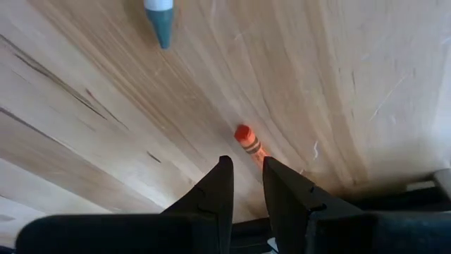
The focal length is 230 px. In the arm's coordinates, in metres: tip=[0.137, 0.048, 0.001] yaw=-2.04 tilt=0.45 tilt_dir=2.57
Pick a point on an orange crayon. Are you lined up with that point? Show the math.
Orange crayon: pixel (248, 144)
Spot straight below the gripper: (251, 150)
Gap right in the picture ~ -0.001 m
Gap up in the picture ~ 0.005 m
Picture right, in the arm's axes = (cos(yaw), sin(yaw)) = (cos(-2.04), sin(-2.04)) = (-0.452, -0.892)
Picture up, in the arm's axes = (-sin(yaw), cos(yaw)) = (0.892, -0.452)
Move = gap right * picture right + gap up * picture up = -0.001 * (-0.452, -0.892) + 0.005 * (0.892, -0.452) = (0.005, -0.001) m
Goal = tip + move = (0.137, 0.048) + (0.005, -0.001) = (0.142, 0.047) m
Distance to move = sqrt(0.005**2 + (-0.001)**2) = 0.005 m
Lined up (within 0.02 m)? 0.005 < 0.02, so yes
